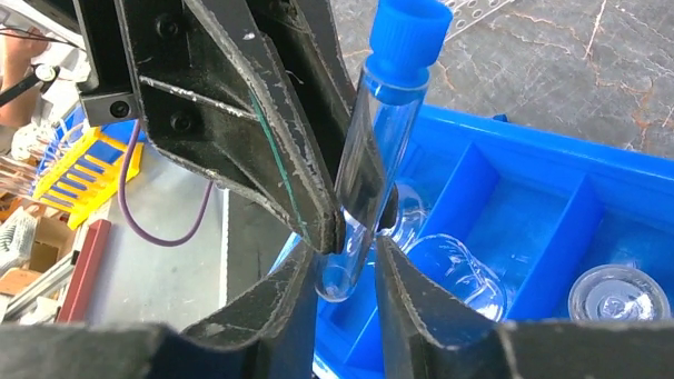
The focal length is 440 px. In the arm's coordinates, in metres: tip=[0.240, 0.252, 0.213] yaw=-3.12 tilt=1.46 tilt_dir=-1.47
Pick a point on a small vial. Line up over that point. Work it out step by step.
Small vial: at (412, 22)
Spot straight below the gripper: (348, 246)
Offset right in the image ≈ 0.061 m
Offset up in the image ≈ -0.001 m
Image right, in the arm's axes = (cos(yaw), sin(yaw)) = (cos(-3.12), sin(-3.12)) = (-1.000, -0.022)
Image up, in the arm's axes = (-sin(yaw), cos(yaw)) = (0.022, -1.000)
Move = offset right * image right + offset up * image up = 0.061 * (-1.000, -0.022) + (-0.001) * (0.022, -1.000) = (-0.061, 0.000) m
New position = tip + move = (0.240, 0.252) + (-0.061, 0.000) = (0.179, 0.252) m
Length of the move = sqrt((-0.061)^2 + 0.000^2) = 0.061 m
Lined up before the move (within 0.02 m)? 0.061 >= 0.02, so no
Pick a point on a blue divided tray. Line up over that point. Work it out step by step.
Blue divided tray: at (547, 207)
Spot straight below the gripper: (348, 246)
Offset right in the image ≈ 0.039 m
Offset up in the image ≈ 0.092 m
Image right, in the arm's axes = (cos(yaw), sin(yaw)) = (cos(-3.12), sin(-3.12)) = (-1.000, -0.022)
Image up, in the arm's axes = (-sin(yaw), cos(yaw)) = (0.022, -1.000)
Move = offset right * image right + offset up * image up = 0.039 * (-1.000, -0.022) + 0.092 * (0.022, -1.000) = (-0.037, -0.093) m
New position = tip + move = (0.240, 0.252) + (-0.037, -0.093) = (0.203, 0.159) m
Length of the move = sqrt((-0.037)^2 + (-0.093)^2) = 0.100 m
Lined up before the move (within 0.02 m)? 0.100 >= 0.02, so no
